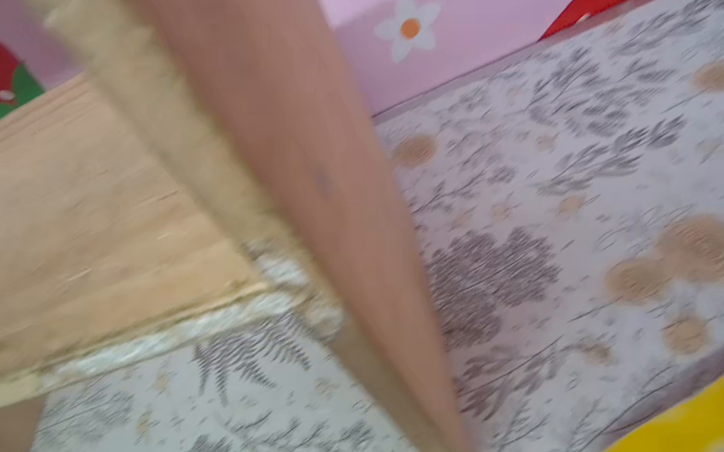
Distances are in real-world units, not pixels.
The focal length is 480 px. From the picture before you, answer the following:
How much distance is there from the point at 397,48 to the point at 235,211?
42.1 cm

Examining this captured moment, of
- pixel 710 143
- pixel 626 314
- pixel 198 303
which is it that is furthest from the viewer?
pixel 710 143

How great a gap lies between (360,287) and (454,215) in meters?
0.25

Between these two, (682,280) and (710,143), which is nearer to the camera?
(682,280)

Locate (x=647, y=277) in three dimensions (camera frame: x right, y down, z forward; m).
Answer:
(0.171, 0.030, 0.314)

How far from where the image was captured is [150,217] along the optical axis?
6.32 inches

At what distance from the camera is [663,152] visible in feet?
1.18

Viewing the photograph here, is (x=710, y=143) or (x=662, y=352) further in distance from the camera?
(x=710, y=143)

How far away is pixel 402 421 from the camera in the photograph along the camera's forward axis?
196mm

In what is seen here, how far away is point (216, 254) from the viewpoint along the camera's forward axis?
13.6 centimetres

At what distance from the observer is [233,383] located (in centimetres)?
37.4

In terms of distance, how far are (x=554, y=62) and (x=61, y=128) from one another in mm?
403

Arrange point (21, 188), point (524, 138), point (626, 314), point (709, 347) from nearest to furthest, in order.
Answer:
point (21, 188) < point (709, 347) < point (626, 314) < point (524, 138)

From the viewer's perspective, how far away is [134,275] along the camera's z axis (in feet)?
0.48

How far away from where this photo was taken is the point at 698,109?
0.37 meters

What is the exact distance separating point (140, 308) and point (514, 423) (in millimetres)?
234

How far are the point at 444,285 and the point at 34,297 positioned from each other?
267 mm

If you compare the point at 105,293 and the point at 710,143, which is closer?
the point at 105,293

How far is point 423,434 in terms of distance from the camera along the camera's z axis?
0.21m

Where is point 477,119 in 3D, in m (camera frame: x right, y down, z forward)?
(0.100, -0.088, 0.448)

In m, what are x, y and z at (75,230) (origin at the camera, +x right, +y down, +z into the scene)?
(-0.112, 0.002, 0.175)

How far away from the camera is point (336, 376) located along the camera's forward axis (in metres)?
0.35

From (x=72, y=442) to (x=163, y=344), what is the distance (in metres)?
0.36
